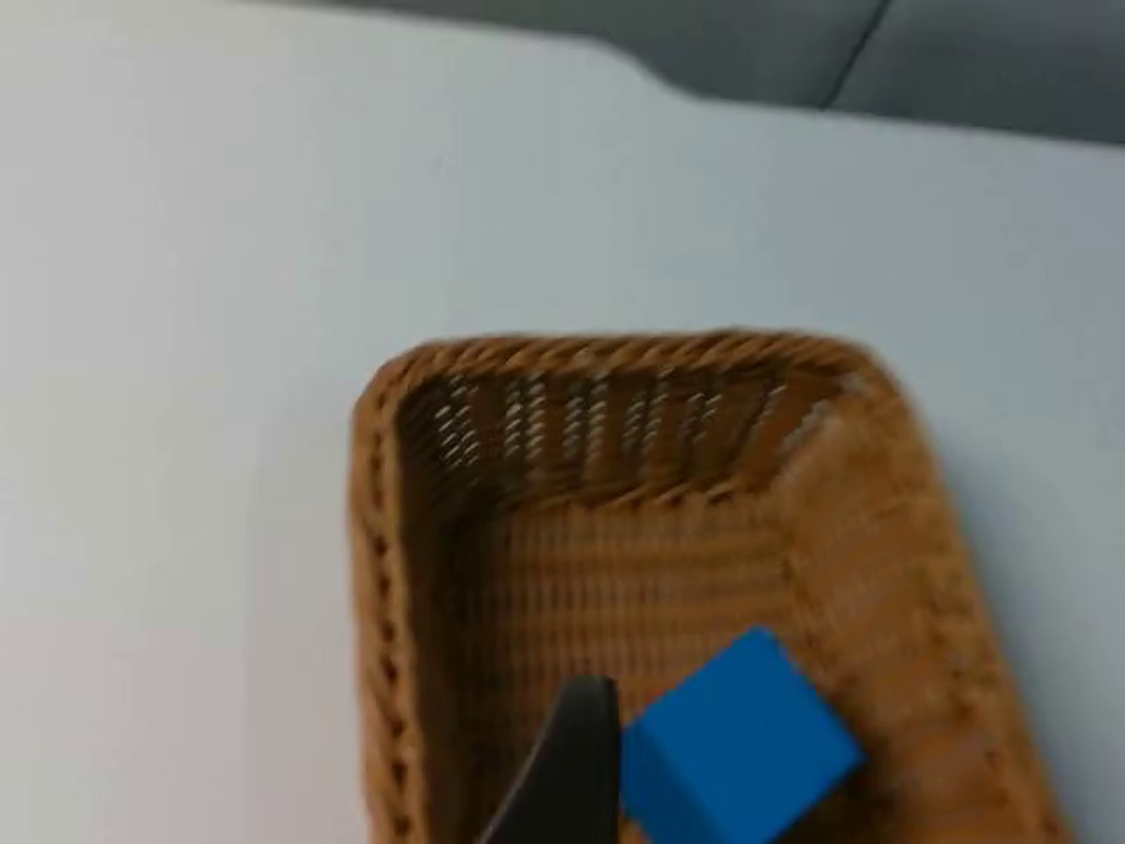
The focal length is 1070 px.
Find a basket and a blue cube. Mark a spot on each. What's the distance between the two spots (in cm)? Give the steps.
Basket: pixel (616, 352), depth ~ 37.4 cm
Blue cube: pixel (747, 741), depth ~ 31.8 cm
Gap across the image ~ 12.4 cm
Depth gap = 37.4 - 31.8 = 5.6 cm
Distance = sqrt(gap across the image**2 + depth gap**2) = sqrt(12.4**2 + 5.6**2) = 13.6 cm
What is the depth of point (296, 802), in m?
0.345
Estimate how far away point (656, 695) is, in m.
0.379
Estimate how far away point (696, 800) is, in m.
0.307
